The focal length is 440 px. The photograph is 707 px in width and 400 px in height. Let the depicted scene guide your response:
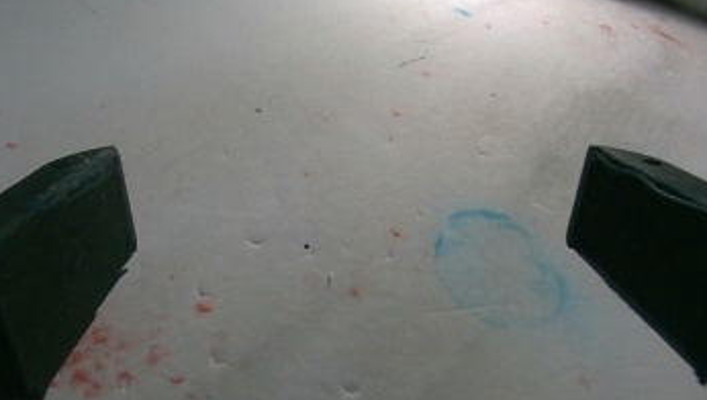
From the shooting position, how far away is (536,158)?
202 mm

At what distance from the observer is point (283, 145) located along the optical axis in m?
0.179

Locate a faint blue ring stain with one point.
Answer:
(503, 264)

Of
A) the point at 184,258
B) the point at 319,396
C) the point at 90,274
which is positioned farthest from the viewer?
the point at 184,258

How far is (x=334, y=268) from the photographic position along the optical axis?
144mm

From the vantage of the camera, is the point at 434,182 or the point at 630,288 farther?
the point at 434,182

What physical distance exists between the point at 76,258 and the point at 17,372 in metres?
0.017

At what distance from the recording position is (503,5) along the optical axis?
0.320 metres

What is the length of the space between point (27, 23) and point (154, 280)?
175 millimetres

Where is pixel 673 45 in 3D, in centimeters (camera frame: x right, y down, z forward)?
(22.0, -10.7, 31.4)

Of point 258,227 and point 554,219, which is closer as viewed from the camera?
point 258,227

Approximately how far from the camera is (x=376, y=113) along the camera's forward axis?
206 millimetres

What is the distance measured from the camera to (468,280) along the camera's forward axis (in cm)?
15.0

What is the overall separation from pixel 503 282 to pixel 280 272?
0.074 meters

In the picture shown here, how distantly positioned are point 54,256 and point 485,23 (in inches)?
11.56

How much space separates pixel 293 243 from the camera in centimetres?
14.7

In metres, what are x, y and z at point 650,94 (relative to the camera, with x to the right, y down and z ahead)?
(0.169, -0.060, 0.260)

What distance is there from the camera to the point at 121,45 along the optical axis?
0.688 feet
